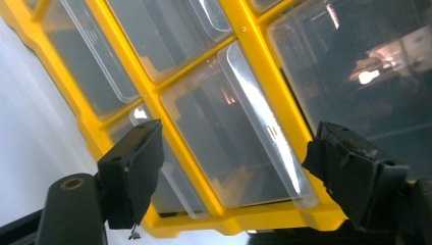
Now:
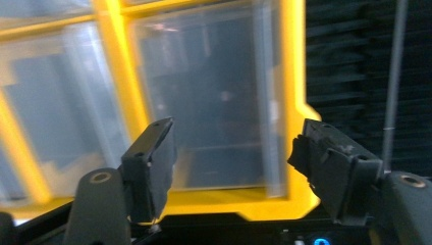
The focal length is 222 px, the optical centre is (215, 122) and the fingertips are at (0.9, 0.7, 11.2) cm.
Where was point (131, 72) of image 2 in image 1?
[279, 76]
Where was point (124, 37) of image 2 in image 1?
[265, 44]
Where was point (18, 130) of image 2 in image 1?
[188, 154]
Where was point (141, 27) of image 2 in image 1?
[277, 28]
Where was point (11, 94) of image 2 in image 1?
[179, 125]
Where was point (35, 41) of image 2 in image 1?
[186, 80]
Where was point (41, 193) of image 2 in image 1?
[214, 206]
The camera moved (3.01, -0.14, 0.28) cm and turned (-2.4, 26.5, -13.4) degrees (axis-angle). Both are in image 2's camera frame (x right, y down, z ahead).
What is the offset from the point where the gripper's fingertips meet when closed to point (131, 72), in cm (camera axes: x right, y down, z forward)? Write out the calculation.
Match in image 1: (279, 76)
Lens distortion: small
Corrected for the turn = (279, 76) rotated by (2.4, -26.5, 13.4) degrees = (185, 72)
Parallax in x = 185 − 131 = 54 px
Pixels from centre = 185 − 215 = -30 px
Depth = (focal length × move right − pixels from centre × move ahead) / parallax = (222 × 3.01 − (-30) × 0.28) / 54 = (668.22 − (-8.4)) / 54 = 676.62 / 54 = 12.5 cm
Right of the camera = (x − centre x) × depth / focal length = (131 − 215) × 12.5 / 222 = -4.7 cm
Down from the camera = (y − centre y) × depth / focal length = (72 − 122) × 12.5 / 222 = -2.8 cm
From the fingertips = (right, down, depth) − fingertips = (-4.7, -2.8, 12.5) − (0.9, 0.7, 11.2) = (-5.6, -3.5, 1.3) cm
Would closing now pinch that exact spot? no
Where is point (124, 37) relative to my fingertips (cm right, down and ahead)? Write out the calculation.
Match in image 1: (265, 44)
Lens distortion: small
Corrected for the turn = (265, 44) rotated by (2.4, -26.5, 13.4) degrees = (180, 36)
Parallax in x = 180 − 124 = 56 px
Pixels from centre = 180 − 215 = -35 px
Depth = (focal length × move right − pixels from centre × move ahead) / parallax = (222 × 3.01 − (-35) × 0.28) / 56 = (668.22 − (-9.8)) / 56 = 678.02 / 56 = 12.1 cm
Right of the camera = (x − centre x) × depth / focal length = (124 − 215) × 12.1 / 222 = -5.0 cm
Down from the camera = (y − centre y) × depth / focal length = (37 − 122) × 12.1 / 222 = -4.6 cm
From the fingertips = (right, down, depth) − fingertips = (-5.0, -4.6, 12.1) − (0.9, 0.7, 11.2) = (-5.9, -5.3, 0.9) cm
Would closing now pinch that exact spot? no
